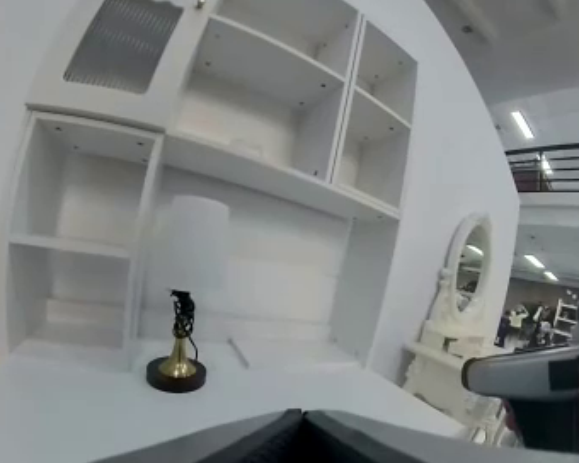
**Question:** Estimate depth: the spot at pixel (535, 373). In cm, please. A rough figure will do.
**Answer:** It's roughly 11 cm from the lens.

**Question:** Need depth of the lamp seen at (179, 305) from the camera. In cm, please. A rough figure will do.
**Answer:** 49 cm, roughly.

**Question:** Need depth of the spot at pixel (368, 400) from the camera. In cm, please. A rough figure will do.
**Answer:** 52 cm, roughly.

**Question:** Determine whether the spot at pixel (532, 417) is positioned farther from the camera than the spot at pixel (317, 310).
**Answer:** No.

**Question:** For this image, determine the depth of the spot at pixel (80, 286). In cm, please. A rough figure will do.
**Answer:** I'd say 62 cm.

